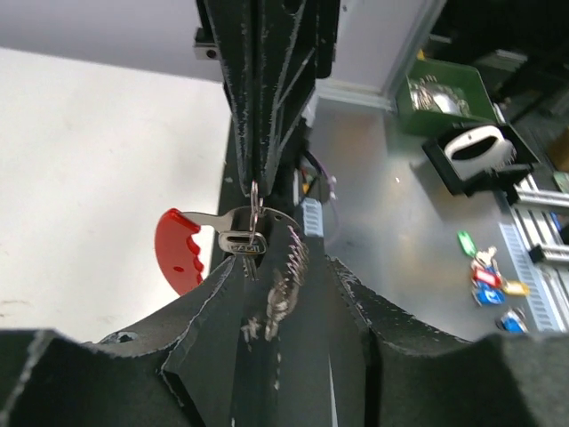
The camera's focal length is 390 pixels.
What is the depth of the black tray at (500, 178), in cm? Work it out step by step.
Real size ~ 15.0 cm
Opposite edges: (461, 123), (503, 191)
Apparent size = sqrt((503 - 461)**2 + (191 - 123)**2) = 80 px
Depth = focal length * real size / apparent size = 390 * 15.0 / 80 = 73.1 cm
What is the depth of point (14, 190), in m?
0.542
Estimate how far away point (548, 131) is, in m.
2.304
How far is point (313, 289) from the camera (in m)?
0.550
